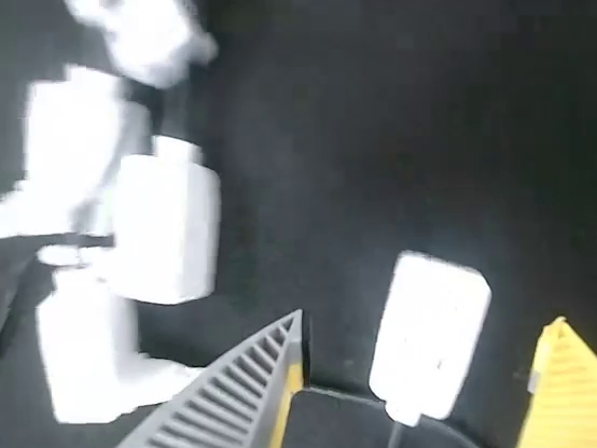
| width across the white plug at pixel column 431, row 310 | 4 cm |
